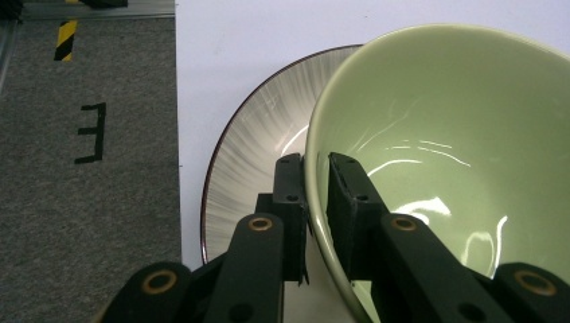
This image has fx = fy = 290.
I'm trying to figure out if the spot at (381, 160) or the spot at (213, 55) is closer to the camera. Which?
spot at (381, 160)

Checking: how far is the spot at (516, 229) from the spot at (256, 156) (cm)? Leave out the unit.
11.8

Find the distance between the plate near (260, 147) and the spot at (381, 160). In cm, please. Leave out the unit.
5.8

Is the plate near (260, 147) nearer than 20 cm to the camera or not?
yep

